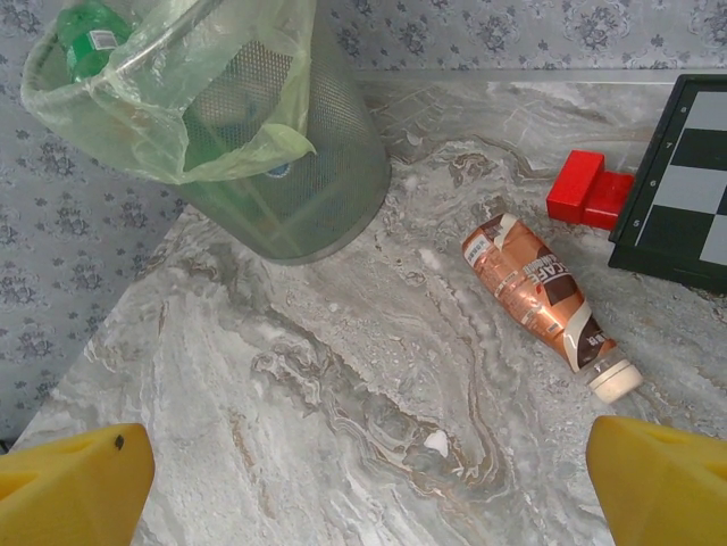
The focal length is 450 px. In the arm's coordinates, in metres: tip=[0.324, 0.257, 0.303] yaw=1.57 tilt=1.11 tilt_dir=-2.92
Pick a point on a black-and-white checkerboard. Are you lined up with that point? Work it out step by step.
Black-and-white checkerboard: at (670, 233)
Spot straight below the gripper: (540, 539)
Gap right in the picture ≈ 0.143 m
Gap up in the picture ≈ 0.185 m
Picture right, in the arm's axes = (cos(yaw), sin(yaw)) = (cos(1.57), sin(1.57)) = (0.001, 1.000)
Picture up, in the arm's axes = (-sin(yaw), cos(yaw)) = (-1.000, 0.001)
Move = gap right × picture right + gap up × picture up = 0.143 × (0.001, 1.000) + 0.185 × (-1.000, 0.001) = (-0.185, 0.143) m
Goal = tip + move = (0.324, 0.257) + (-0.185, 0.143) = (0.139, 0.400) m
Distance to move = √((-0.185)² + 0.143²) = 0.234 m
Lined up (within 0.02 m)? 0.234 ≥ 0.02, so no
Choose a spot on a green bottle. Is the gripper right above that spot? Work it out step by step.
Green bottle: at (92, 31)
Spot straight below the gripper: (540, 539)
Gap right in the picture ≈ -0.233 m
Gap up in the picture ≈ 0.350 m
Picture right, in the arm's axes = (cos(yaw), sin(yaw)) = (cos(1.57), sin(1.57)) = (0.001, 1.000)
Picture up, in the arm's axes = (-sin(yaw), cos(yaw)) = (-1.000, 0.001)
Move = gap right × picture right + gap up × picture up = -0.233 × (0.001, 1.000) + 0.350 × (-1.000, 0.001) = (-0.350, -0.233) m
Goal = tip + move = (0.324, 0.257) + (-0.350, -0.233) = (-0.026, 0.024) m
Distance to move = √((-0.350)² + (-0.233)²) = 0.420 m
Lined up (within 0.02 m)? 0.420 ≥ 0.02, so no
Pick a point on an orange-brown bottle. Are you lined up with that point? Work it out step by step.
Orange-brown bottle: at (526, 278)
Spot straight below the gripper: (540, 539)
Gap right in the picture ≈ 0.037 m (measured parallel to the ground, though from here the point appears left of the landing spot)
Gap up in the picture ≈ 0.168 m
Picture right, in the arm's axes = (cos(yaw), sin(yaw)) = (cos(1.57), sin(1.57)) = (0.001, 1.000)
Picture up, in the arm's axes = (-sin(yaw), cos(yaw)) = (-1.000, 0.001)
Move = gap right × picture right + gap up × picture up = 0.037 × (0.001, 1.000) + 0.168 × (-1.000, 0.001) = (-0.168, 0.037) m
Goal = tip + move = (0.324, 0.257) + (-0.168, 0.037) = (0.156, 0.294) m
Distance to move = √((-0.168)² + 0.037²) = 0.172 m
Lined up (within 0.02 m)? 0.172 ≥ 0.02, so no
